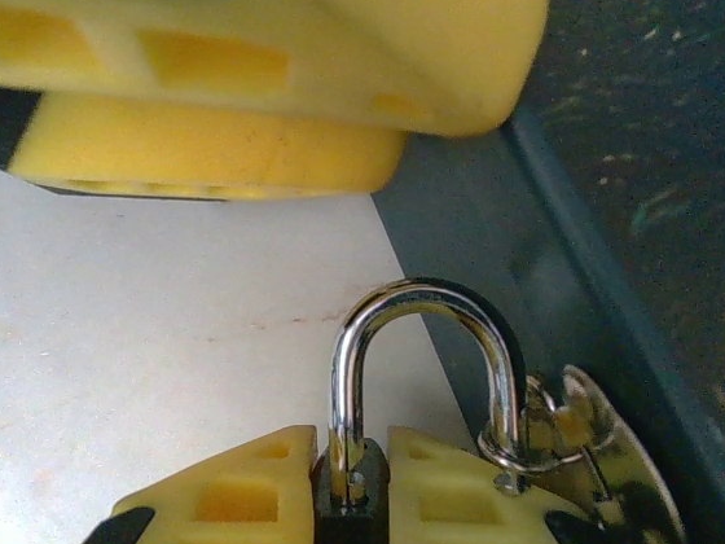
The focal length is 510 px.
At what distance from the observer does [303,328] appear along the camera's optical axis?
0.126 metres

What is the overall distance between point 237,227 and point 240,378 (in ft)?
0.131

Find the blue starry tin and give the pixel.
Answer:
(655,220)

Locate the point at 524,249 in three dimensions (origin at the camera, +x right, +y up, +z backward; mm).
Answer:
(21, 3, -66)

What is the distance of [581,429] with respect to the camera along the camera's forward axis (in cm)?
6.3

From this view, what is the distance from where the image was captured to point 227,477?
7.1 cm

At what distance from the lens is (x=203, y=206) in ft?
0.448

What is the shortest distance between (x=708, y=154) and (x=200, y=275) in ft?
0.358

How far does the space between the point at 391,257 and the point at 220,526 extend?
3.30 inches

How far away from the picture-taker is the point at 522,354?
7.6 cm

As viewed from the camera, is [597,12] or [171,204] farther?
[171,204]

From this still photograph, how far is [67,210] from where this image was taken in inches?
5.35

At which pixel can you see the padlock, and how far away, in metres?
[351,521], 0.067 metres

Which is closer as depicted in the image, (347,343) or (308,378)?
(347,343)

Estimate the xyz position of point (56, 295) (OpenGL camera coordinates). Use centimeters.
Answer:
(-7.9, -0.6, -12.8)

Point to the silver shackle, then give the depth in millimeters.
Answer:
(416, 301), 71 millimeters

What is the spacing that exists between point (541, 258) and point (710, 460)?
0.026m

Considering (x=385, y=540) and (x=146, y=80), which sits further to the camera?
(x=385, y=540)

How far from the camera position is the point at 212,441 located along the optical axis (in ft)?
0.385

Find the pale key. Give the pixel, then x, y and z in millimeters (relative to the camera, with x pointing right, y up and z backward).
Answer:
(603, 460), at (28, -22, -60)

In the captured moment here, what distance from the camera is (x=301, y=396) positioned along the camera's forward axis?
12.1 centimetres
